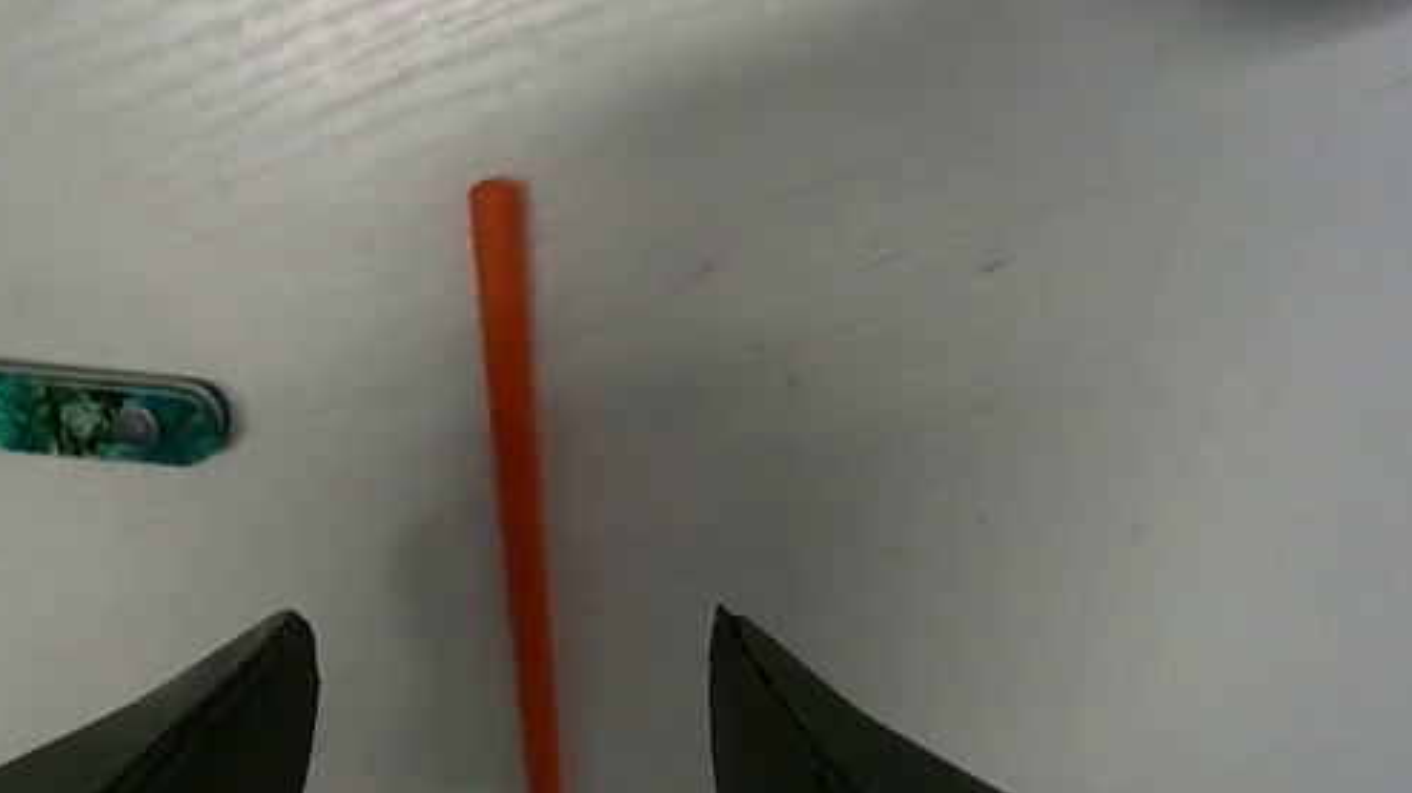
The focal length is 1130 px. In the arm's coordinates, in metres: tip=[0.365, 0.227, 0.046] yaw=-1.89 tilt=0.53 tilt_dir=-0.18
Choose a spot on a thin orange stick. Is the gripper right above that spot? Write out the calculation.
Thin orange stick: pixel (496, 201)
Going straight down, the gripper lands at: (533, 559)
Error right in the image ~ -0.006 m
Error up in the image ~ 0.055 m
Image right, in the arm's axes = (cos(yaw), sin(yaw)) = (cos(-1.89), sin(-1.89)) = (-0.314, -0.949)
Image up, in the arm's axes = (-sin(yaw), cos(yaw)) = (0.949, -0.314)
Move = error right * image right + error up * image up = -0.006 * (-0.314, -0.949) + 0.055 * (0.949, -0.314) = (0.054, -0.012) m
New position = tip + move = (0.365, 0.227) + (0.054, -0.012) = (0.419, 0.215) m
Distance to move = sqrt(0.054**2 + (-0.012)**2) = 0.055 m
Lined up (within 0.02 m)? 0.055 >= 0.02, so no
